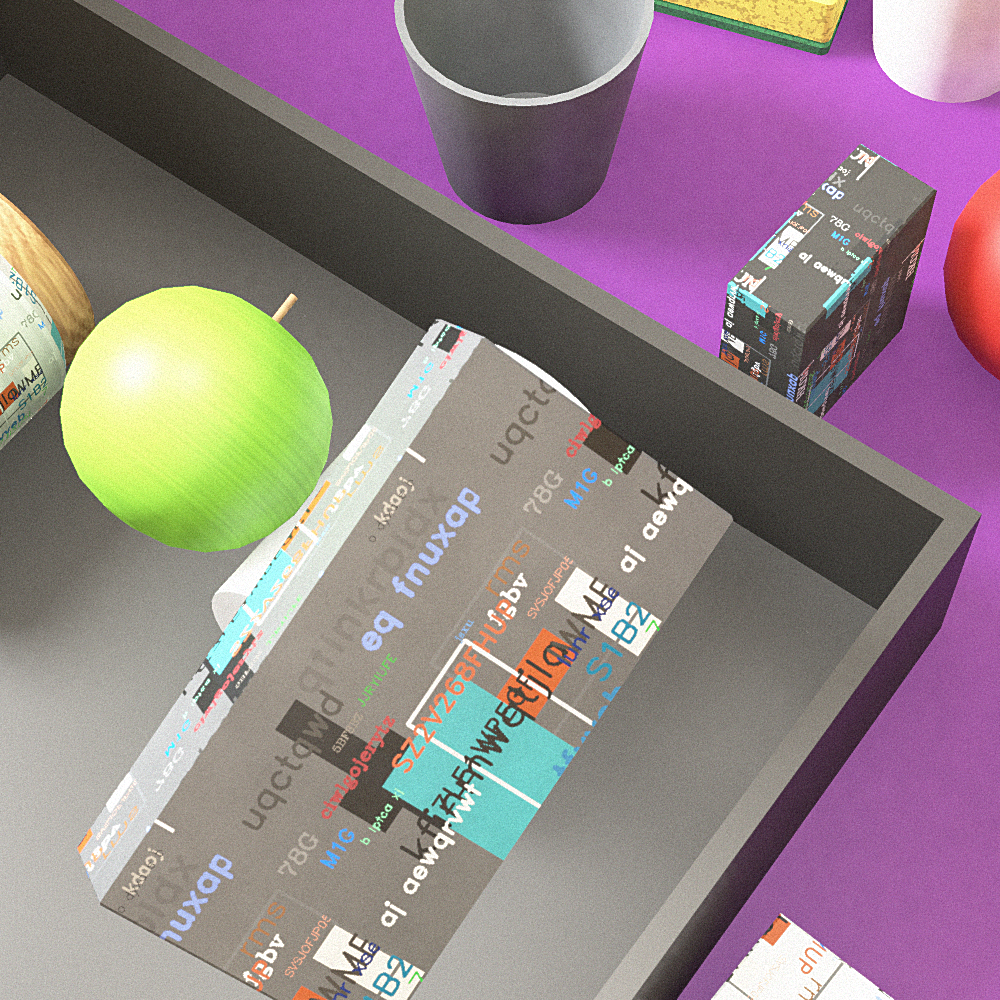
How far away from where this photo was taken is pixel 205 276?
0.755 meters

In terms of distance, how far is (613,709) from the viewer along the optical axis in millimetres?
672

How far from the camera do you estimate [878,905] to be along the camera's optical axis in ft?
2.111

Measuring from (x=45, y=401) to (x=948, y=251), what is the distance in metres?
0.294

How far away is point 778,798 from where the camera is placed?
22.98 inches

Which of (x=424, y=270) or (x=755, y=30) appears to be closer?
(x=424, y=270)

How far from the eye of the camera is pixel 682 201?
0.770 metres

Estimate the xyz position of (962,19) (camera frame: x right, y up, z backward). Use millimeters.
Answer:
(157, 163, -742)

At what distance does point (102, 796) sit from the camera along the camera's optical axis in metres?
0.662

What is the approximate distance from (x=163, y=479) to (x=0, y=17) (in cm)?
25.2

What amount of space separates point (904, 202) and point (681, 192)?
0.119 meters

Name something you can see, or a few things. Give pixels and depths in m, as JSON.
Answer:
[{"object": "cup", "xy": [525, 60], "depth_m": 0.779}]

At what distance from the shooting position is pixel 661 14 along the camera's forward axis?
2.664 feet

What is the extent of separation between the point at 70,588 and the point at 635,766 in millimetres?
189

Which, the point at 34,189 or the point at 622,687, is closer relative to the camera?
the point at 622,687

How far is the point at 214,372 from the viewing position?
59.5 cm

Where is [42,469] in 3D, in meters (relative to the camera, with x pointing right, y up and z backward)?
(-0.151, 0.010, -0.718)

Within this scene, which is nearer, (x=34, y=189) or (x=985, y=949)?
(x=985, y=949)
